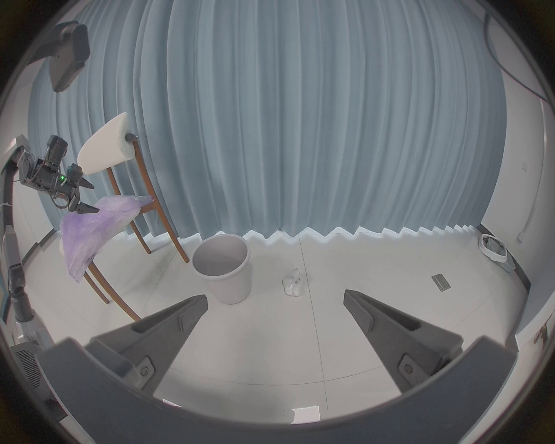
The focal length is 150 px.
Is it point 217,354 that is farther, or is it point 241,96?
point 241,96

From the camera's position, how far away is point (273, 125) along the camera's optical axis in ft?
2.03

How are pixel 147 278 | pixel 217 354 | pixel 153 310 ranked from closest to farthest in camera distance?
pixel 217 354 < pixel 153 310 < pixel 147 278

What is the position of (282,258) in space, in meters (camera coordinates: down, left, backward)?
(0.191, -0.034, -0.798)

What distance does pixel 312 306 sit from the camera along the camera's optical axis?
22.17 inches

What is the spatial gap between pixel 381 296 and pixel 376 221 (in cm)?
50.5

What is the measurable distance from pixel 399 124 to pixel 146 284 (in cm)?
157.0

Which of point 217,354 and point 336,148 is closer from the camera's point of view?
point 217,354

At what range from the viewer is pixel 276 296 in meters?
0.61

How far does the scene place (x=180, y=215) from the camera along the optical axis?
84.3 cm

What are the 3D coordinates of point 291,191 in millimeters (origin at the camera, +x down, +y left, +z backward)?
(-163, -76, -759)

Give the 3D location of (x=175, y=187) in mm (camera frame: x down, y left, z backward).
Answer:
(-207, 579, -747)

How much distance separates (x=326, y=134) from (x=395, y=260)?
802 mm

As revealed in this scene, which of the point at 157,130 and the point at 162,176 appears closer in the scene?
the point at 157,130

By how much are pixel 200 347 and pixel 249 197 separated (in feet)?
2.45

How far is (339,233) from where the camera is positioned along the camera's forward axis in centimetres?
96.2

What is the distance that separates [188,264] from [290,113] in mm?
933

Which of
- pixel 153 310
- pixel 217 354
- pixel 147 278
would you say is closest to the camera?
pixel 217 354

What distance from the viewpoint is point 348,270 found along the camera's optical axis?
0.70m

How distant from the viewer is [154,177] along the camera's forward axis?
669 millimetres

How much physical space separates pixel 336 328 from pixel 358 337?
0.09 m

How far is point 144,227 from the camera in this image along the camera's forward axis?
2.861ft

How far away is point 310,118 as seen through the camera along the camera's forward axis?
593mm
